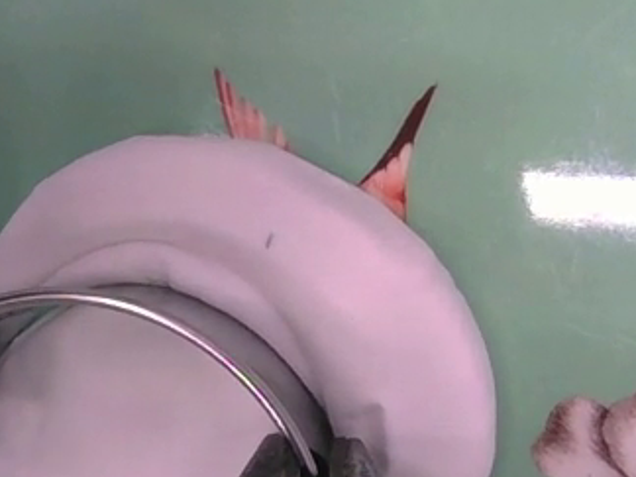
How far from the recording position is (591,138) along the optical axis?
15.0 cm

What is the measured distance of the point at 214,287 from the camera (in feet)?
0.51

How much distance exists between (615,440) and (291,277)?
6.6 centimetres

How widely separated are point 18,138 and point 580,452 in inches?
4.76

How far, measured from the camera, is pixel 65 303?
0.15 meters

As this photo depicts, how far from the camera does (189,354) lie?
6.23 inches

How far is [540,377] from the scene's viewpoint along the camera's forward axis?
0.502ft

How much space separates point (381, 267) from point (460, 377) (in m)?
0.02

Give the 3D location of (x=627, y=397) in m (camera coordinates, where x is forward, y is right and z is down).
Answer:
(0.151, 0.056, 0.029)

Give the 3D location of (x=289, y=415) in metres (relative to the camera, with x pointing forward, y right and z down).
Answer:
(0.146, -0.005, 0.031)

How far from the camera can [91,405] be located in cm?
16.2

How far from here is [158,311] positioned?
5.92 inches

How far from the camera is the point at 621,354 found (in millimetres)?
151

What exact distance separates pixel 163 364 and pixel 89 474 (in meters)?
0.03

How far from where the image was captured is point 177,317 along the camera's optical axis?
0.15 m

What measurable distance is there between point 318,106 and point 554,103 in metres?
0.04

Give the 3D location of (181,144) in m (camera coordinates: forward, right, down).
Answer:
(0.157, -0.025, -0.017)

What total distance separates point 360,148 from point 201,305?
0.04 meters
